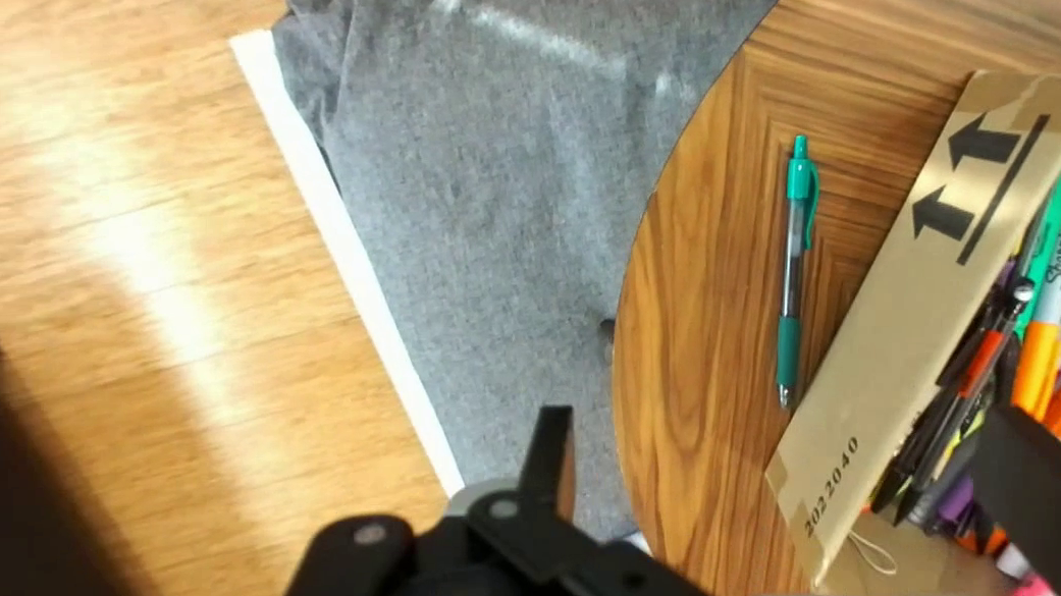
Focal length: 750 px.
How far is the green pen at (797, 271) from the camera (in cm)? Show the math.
True size: about 14.3 cm
Opposite edges: (789, 408), (805, 136)
Size in the image = sqrt((805 - 789)^2 + (408 - 136)^2) = 272 px
Distance = focal length * true size / size in the image = 750 * 14.3 / 272 = 39.4 cm
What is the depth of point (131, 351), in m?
1.41
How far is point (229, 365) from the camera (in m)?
1.43
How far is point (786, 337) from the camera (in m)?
0.40
